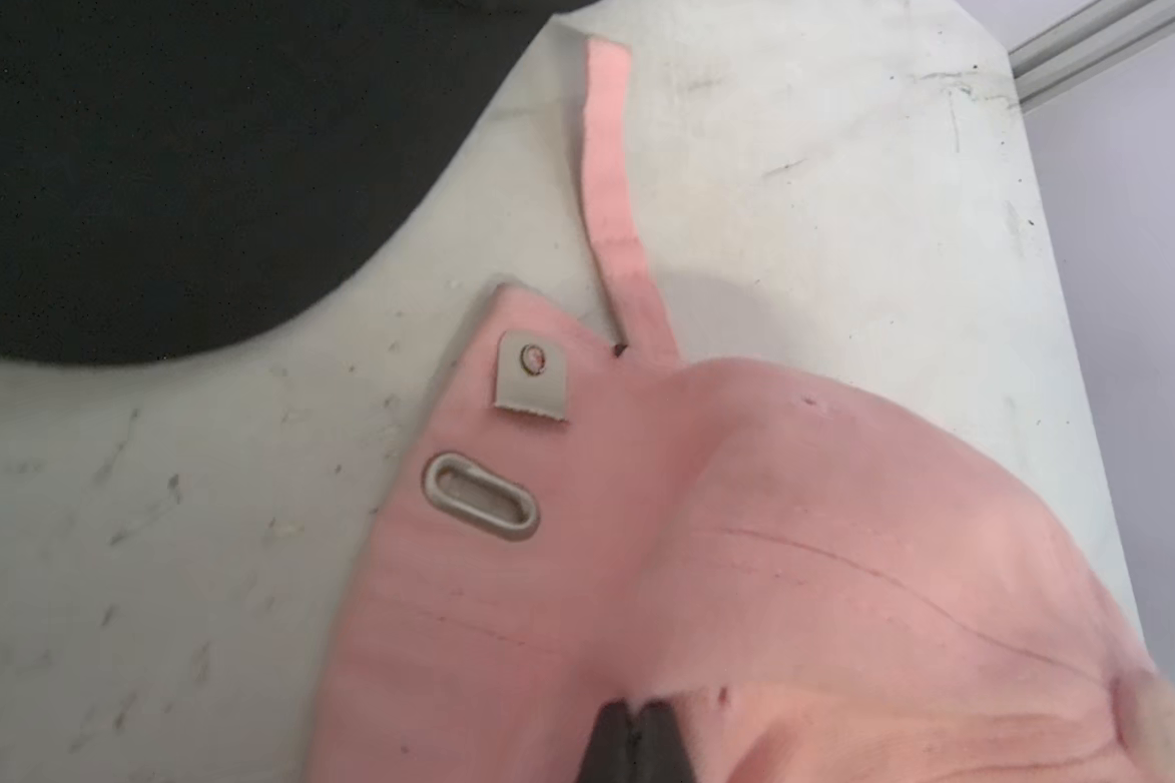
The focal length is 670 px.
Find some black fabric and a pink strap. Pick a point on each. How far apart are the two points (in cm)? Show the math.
Black fabric: at (86, 99), depth ≈ 10.2 cm
Pink strap: at (607, 65), depth ≈ 19.5 cm
Difference in the image plane ≈ 8.5 cm
Depth difference = 19.5 − 10.2 = 9.3 cm
Distance = √(difference in the image plane² + depth difference²) = √(8.5² + 9.3²) = 12.6 cm
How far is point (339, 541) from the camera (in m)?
0.123
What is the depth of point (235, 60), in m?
0.115
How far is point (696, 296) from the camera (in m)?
0.200
